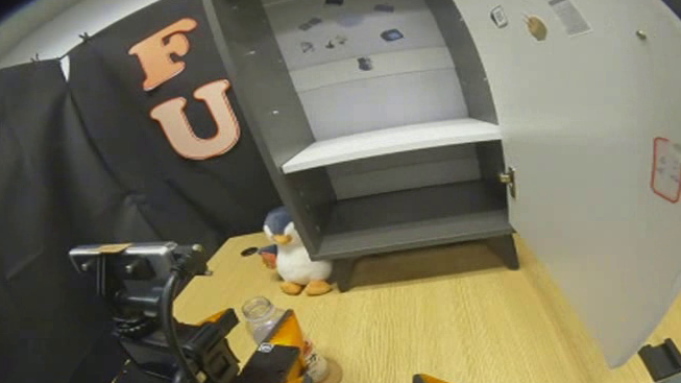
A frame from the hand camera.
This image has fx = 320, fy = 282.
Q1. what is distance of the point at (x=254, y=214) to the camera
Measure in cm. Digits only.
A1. 114.4

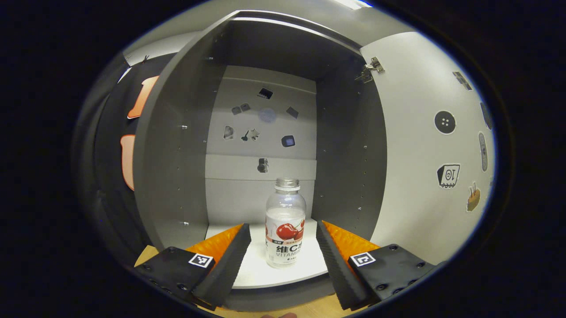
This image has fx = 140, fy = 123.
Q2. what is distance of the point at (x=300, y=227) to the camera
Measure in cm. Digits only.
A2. 20.5

